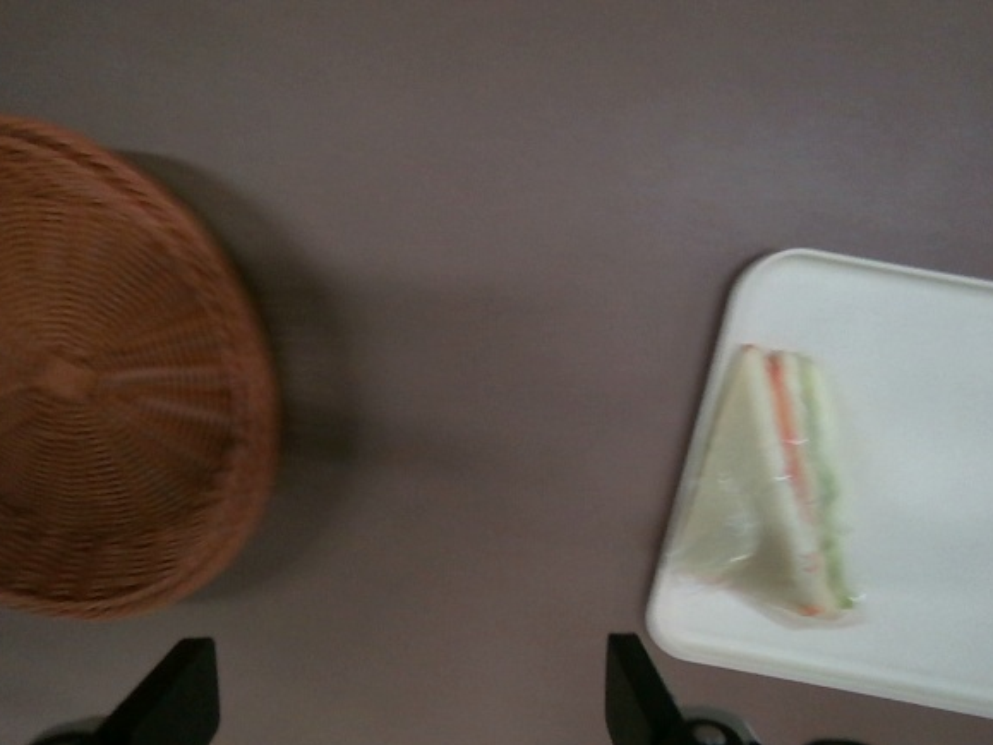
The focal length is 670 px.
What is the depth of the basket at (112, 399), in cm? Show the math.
Physical size ≈ 27.4 cm
Opposite edges: (112, 155), (112, 615)
Apparent size = 615 − 155 = 460 px
Depth = focal length × physical size / apparent size = 670 × 27.4 / 460 = 39.9 cm
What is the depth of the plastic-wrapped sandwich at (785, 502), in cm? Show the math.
Physical size ≈ 14.6 cm
Opposite edges: (756, 597), (824, 379)
Apparent size = √((824 − 756)² + (597 − 379)²) = 228 px
Depth = focal length × physical size / apparent size = 670 × 14.6 / 228 = 42.9 cm
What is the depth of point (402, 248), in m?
0.40
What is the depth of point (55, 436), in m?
0.43
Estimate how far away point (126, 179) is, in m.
0.34
